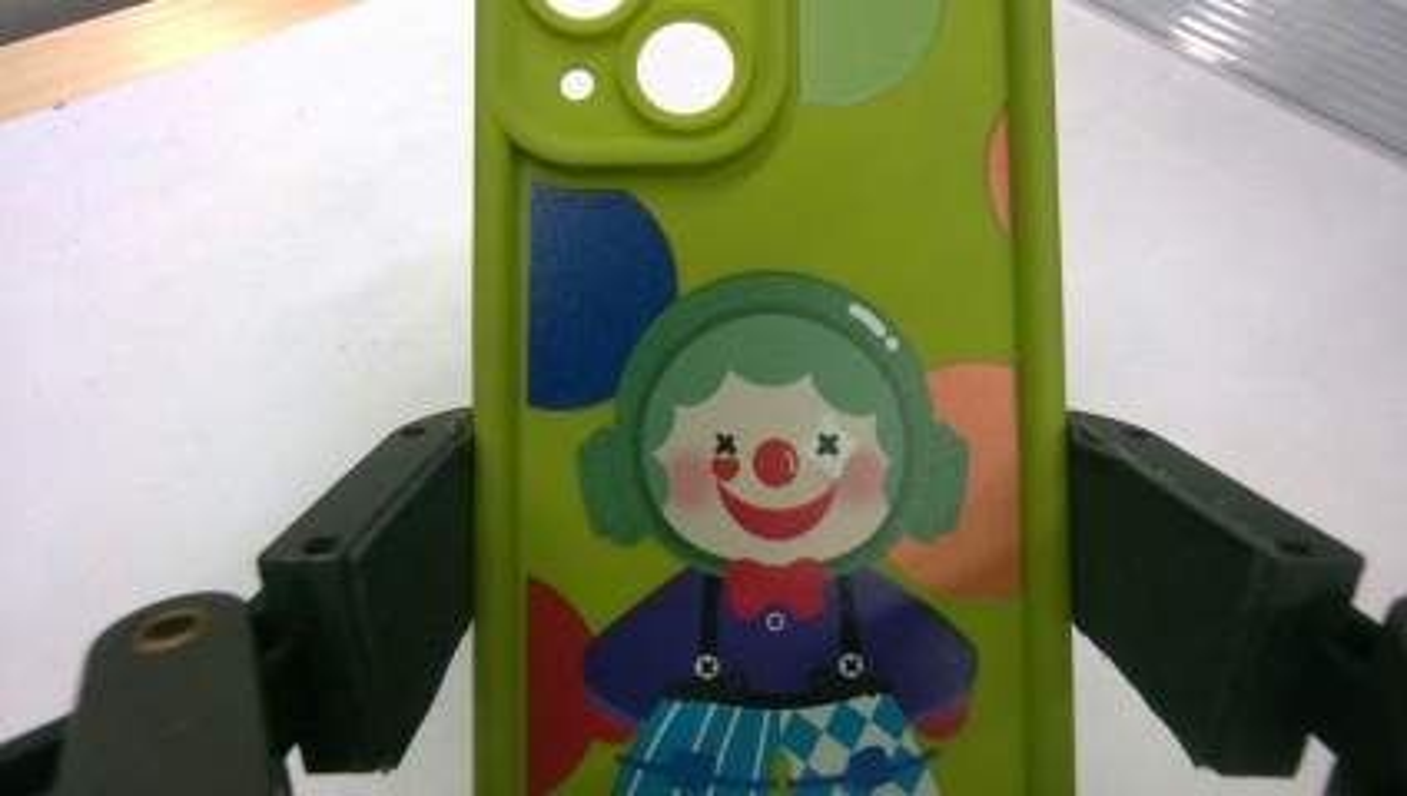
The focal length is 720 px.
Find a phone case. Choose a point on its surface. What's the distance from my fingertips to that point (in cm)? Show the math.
Where the fingertips would meet: at (765, 446), depth ≈ 11.4 cm
Phone case: at (774, 592), depth ≈ 8.3 cm
Ahead = object depth - fingertip depth = 8.3 - 11.4 = -3.1 cm
Right of the fingertips ≈ -0.1 cm
Down from the fingertips ≈ 1.5 cm
Distance = sqrt(ahead^2 + right^2 + down^2) = sqrt((-3.1)^2 + (-0.1)^2 + 1.5^2) = 3.4 cm
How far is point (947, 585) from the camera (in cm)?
8.3
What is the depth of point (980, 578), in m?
0.084
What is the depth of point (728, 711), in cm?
8.1
